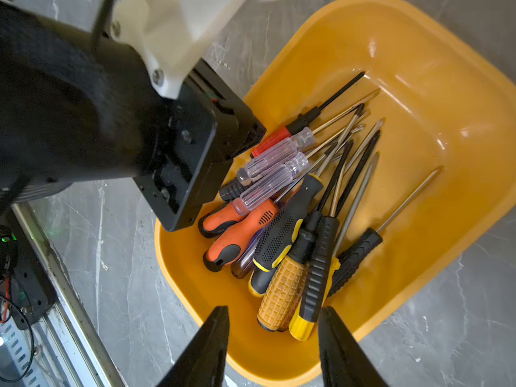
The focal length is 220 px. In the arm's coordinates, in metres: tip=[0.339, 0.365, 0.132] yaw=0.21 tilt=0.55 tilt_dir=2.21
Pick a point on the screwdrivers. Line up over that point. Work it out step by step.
Screwdrivers: at (292, 230)
Spot straight below the gripper: (291, 265)
Offset right in the image ~ 0.002 m
Offset up in the image ~ 0.026 m
Image right, in the arm's axes = (cos(yaw), sin(yaw)) = (cos(0.21), sin(0.21)) = (0.978, 0.208)
Image up, in the arm's axes = (-sin(yaw), cos(yaw)) = (-0.208, 0.978)
Move = offset right * image right + offset up * image up = 0.002 * (0.978, 0.208) + 0.026 * (-0.208, 0.978) = (-0.003, 0.026) m
New position = tip + move = (0.339, 0.365) + (-0.003, 0.026) = (0.336, 0.391) m
Length of the move = sqrt((-0.003)**2 + 0.026**2) = 0.026 m
Already lined up (within 0.02 m)? 0.026 >= 0.02, so no
